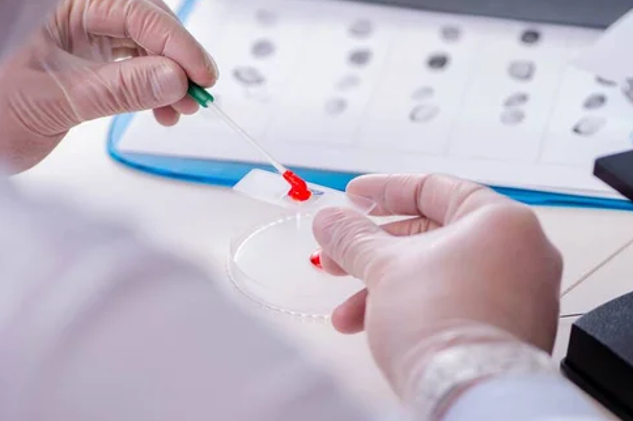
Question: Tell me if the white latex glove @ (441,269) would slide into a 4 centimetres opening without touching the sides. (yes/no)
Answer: no

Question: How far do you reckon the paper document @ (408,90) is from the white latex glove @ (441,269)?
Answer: Around 29 centimetres.

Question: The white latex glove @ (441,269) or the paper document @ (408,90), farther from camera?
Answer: I think the paper document.

